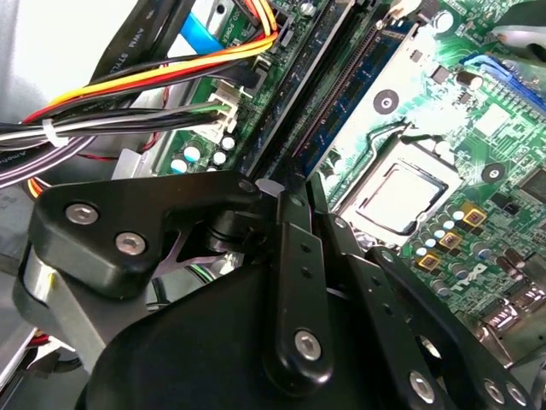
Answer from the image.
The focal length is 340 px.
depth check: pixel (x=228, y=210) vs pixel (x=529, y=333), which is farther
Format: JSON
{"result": "pixel (x=529, y=333)"}
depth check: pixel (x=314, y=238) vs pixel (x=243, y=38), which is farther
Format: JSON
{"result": "pixel (x=243, y=38)"}
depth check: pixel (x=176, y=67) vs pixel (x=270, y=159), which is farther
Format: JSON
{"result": "pixel (x=270, y=159)"}
